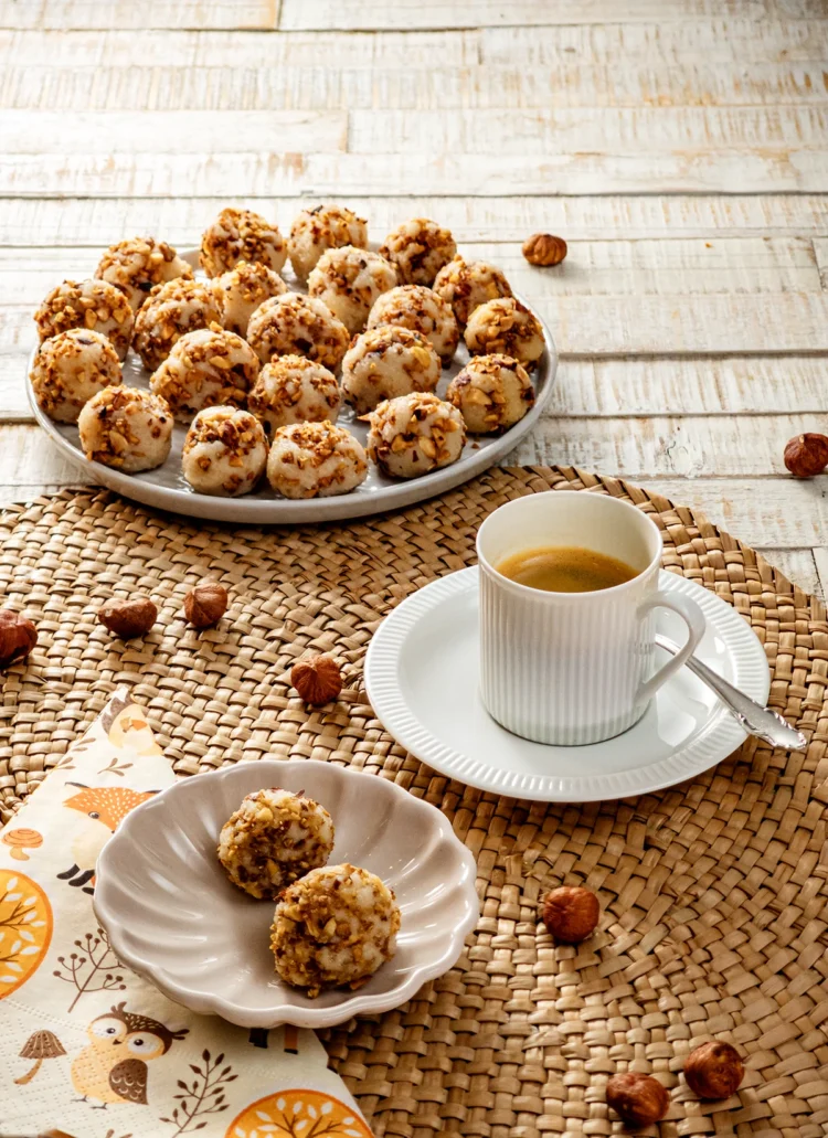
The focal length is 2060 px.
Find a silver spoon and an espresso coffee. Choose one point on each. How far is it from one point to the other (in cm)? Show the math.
Silver spoon: at (743, 705), depth: about 69.9 cm
Espresso coffee: at (565, 570), depth: about 71.3 cm
Difference across the image: about 7.5 cm
Depth difference = 71.3 - 69.9 = 1.4 cm
Distance = sqrt(difference across the image^2 + depth difference^2) = sqrt(7.5^2 + 1.4^2) = 7.6 cm
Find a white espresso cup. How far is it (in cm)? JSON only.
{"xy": [573, 631], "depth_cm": 68.1}
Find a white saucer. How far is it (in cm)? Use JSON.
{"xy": [530, 769], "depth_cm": 69.5}
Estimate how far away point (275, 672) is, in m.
0.765
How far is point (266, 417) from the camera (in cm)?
87.7
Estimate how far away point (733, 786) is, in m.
0.707
